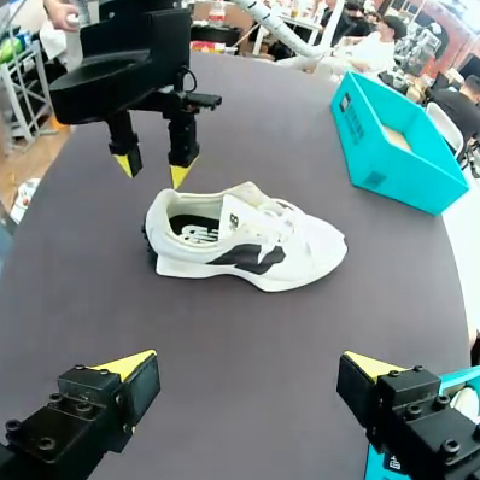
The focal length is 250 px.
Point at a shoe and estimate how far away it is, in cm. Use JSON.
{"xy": [250, 235], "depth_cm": 29.1}
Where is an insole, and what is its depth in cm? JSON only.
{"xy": [197, 229], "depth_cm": 33.7}
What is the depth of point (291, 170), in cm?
48.1
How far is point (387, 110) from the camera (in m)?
0.626
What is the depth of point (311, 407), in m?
0.312
